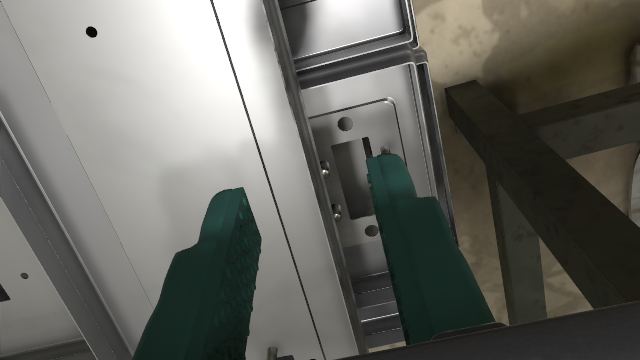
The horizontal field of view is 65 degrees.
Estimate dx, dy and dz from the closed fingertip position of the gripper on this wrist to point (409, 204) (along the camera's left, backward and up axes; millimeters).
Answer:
(-23, 36, 0)

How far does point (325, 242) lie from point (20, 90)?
160 millimetres

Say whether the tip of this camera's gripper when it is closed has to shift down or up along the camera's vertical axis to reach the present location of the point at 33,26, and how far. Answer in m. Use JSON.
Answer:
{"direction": "up", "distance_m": 0.071}

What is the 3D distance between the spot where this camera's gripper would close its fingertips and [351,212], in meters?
0.17

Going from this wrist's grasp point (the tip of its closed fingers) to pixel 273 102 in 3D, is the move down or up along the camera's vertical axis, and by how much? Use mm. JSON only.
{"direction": "up", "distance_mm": 42}

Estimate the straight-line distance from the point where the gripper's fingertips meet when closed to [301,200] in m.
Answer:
0.10

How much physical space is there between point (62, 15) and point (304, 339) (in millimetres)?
207

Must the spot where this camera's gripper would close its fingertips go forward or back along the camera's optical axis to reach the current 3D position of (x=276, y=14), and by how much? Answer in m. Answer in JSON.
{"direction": "forward", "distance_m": 0.045}

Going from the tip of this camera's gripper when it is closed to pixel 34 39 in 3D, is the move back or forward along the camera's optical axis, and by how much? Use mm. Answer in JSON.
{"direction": "forward", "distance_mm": 61}

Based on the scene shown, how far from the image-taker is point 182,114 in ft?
0.75

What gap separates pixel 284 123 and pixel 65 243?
0.13 metres

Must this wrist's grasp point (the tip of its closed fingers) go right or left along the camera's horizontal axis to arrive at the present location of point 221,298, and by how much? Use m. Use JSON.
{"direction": "left", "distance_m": 0.019}

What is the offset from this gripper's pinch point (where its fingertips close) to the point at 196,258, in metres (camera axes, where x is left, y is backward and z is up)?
(0.027, 0.035, -0.012)

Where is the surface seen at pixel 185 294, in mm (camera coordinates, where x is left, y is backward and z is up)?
(29, -107, -24)

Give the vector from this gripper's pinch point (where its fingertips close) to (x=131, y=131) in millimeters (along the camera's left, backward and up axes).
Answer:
(85, -80, 29)

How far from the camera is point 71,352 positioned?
321mm

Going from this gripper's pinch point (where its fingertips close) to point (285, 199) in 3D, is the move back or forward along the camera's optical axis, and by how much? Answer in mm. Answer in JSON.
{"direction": "forward", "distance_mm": 99}

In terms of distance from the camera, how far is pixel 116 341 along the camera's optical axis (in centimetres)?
28.4

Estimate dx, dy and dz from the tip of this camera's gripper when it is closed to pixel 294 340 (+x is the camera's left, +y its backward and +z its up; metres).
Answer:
(0.012, -0.140, -0.088)

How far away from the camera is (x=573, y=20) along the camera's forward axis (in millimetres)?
597
